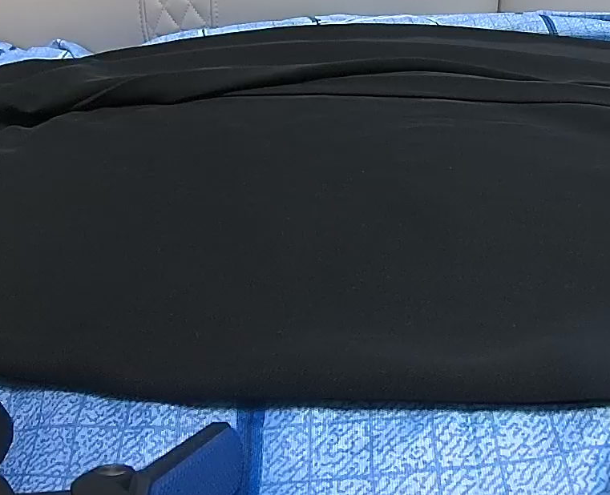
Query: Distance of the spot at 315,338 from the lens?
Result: 16.3 centimeters.
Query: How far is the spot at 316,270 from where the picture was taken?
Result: 18.7 centimeters from the camera.
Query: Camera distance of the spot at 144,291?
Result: It's 19.0 centimeters away.
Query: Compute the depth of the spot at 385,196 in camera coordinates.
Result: Approximately 21.5 centimeters.
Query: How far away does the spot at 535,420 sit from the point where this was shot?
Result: Approximately 13.9 centimeters.
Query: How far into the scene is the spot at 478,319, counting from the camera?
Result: About 16.1 centimeters.
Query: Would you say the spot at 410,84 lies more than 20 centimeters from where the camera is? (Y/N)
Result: Y
